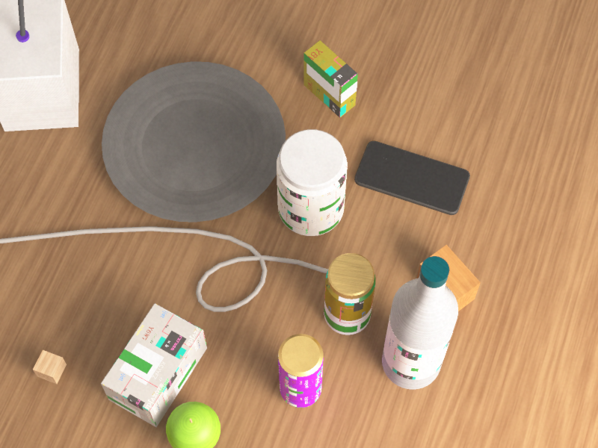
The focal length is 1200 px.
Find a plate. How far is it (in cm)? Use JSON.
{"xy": [193, 141], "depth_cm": 168.0}
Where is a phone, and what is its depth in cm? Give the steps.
Location: (412, 178)
Edge pixels: (360, 161), (463, 194)
Size in the image = √((463 - 360)² + (194 - 161)²) = 108 px
True size ≈ 14.9 cm
Distance = focal length · true size / size in the image = 1200 · 14.9 / 108 = 165.6 cm
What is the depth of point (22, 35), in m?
1.59
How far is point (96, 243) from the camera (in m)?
1.62
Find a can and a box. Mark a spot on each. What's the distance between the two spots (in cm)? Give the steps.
Can: at (300, 370), depth ≈ 140.1 cm
Box: at (155, 364), depth ≈ 147.2 cm
Difference in the image plane ≈ 17.8 cm
Depth difference = 147.2 - 140.1 = 7.1 cm
Distance = √(difference in the image plane² + depth difference²) = √(17.8² + 7.1²) = 19.2 cm
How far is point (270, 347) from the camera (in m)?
1.55
